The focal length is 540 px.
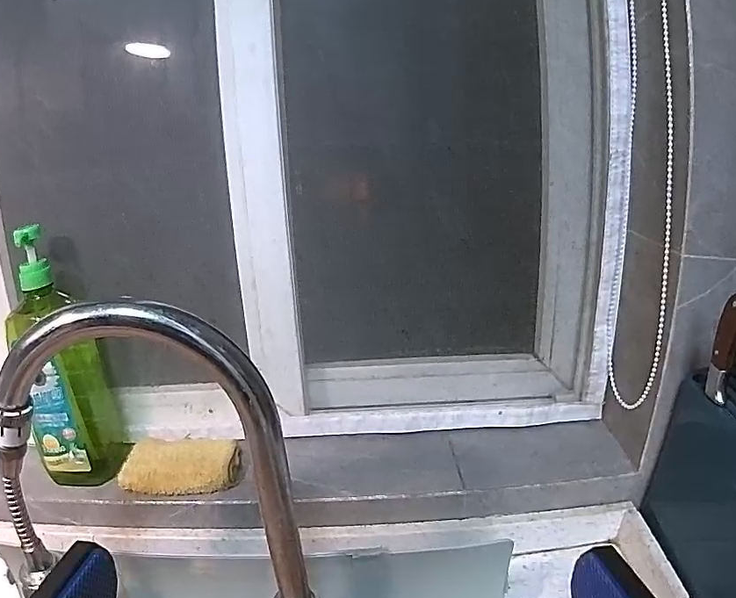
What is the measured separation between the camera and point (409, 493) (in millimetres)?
515

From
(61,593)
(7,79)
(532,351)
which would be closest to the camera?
(61,593)

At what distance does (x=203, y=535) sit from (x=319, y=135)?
0.430m

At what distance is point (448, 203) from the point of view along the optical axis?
0.588 m

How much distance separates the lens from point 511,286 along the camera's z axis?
2.056 ft

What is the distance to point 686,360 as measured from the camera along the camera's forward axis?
1.580 feet

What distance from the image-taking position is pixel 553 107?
22.33 inches

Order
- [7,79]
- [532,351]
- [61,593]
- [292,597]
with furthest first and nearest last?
[532,351] → [7,79] → [292,597] → [61,593]

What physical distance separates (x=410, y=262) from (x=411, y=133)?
14.3cm

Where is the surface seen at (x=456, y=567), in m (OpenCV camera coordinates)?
(0.077, 0.222, 0.410)

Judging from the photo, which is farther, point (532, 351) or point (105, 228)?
point (532, 351)

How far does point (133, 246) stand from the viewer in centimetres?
56.0

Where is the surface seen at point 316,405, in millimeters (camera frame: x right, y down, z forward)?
(-61, 125, 631)

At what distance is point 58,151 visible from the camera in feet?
1.707

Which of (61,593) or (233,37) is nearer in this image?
(61,593)

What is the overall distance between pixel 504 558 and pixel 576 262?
36.4cm

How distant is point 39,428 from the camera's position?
0.488 m

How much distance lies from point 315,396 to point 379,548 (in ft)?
0.842

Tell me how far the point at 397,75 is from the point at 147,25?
0.268m

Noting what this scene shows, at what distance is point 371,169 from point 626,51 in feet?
1.021

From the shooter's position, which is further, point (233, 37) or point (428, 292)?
point (428, 292)

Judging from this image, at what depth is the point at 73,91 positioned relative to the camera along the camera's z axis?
50.3 centimetres

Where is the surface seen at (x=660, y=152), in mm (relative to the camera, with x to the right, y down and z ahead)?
(286, -155, 467)
